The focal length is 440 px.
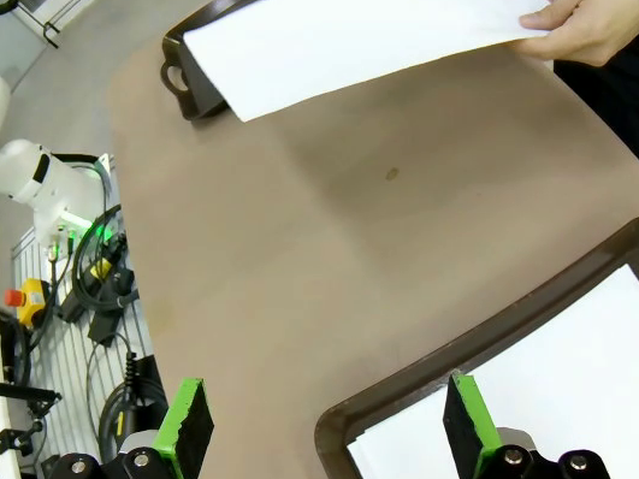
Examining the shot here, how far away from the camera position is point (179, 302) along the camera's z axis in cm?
51.4

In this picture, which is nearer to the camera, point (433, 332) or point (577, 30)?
point (577, 30)

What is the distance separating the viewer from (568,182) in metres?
0.395

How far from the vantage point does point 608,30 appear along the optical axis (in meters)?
0.263

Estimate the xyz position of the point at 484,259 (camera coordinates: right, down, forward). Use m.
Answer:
(0.160, 0.018, 0.400)

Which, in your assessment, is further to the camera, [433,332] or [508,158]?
[508,158]

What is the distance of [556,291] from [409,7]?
0.282 m

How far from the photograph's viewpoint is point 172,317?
51.1 centimetres

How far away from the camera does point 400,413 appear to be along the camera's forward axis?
370 mm

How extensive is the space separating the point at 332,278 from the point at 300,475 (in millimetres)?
206

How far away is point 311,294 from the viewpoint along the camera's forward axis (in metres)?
0.454

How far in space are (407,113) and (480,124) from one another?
8.9 centimetres

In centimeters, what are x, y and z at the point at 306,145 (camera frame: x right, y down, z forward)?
(-1.7, -11.8, 53.2)

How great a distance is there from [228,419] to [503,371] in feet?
0.939

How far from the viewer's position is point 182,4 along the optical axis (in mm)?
2563

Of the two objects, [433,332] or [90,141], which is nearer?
[433,332]

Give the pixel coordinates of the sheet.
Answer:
[359,28]

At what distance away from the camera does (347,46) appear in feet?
1.067
